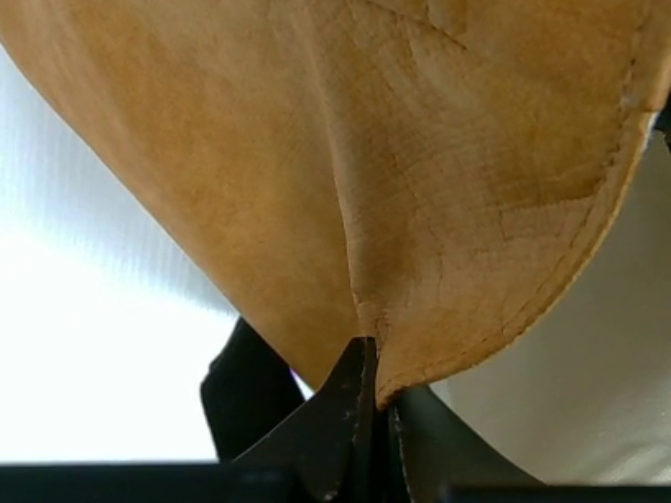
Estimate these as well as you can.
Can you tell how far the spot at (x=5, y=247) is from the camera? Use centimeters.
About 29.5 centimeters
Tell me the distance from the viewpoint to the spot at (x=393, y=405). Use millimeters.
About 107 millimeters
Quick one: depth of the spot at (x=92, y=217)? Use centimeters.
About 30.7 centimeters
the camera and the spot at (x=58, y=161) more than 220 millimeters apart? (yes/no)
Yes
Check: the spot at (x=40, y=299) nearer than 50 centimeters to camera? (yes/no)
Yes
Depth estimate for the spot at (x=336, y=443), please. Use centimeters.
About 8.9 centimeters
